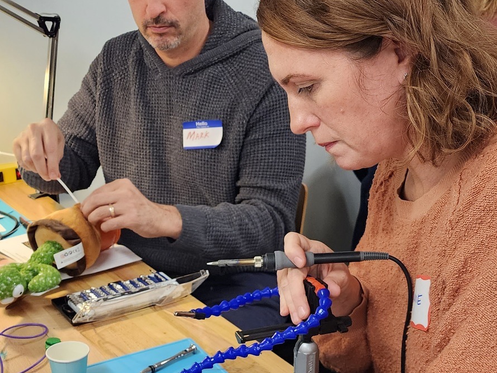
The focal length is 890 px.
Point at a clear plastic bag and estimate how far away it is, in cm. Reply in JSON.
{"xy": [127, 296], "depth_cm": 108.7}
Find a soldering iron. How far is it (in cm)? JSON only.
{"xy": [312, 260], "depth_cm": 87.1}
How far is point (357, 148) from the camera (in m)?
0.81
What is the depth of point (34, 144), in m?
1.29
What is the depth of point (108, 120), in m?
1.44
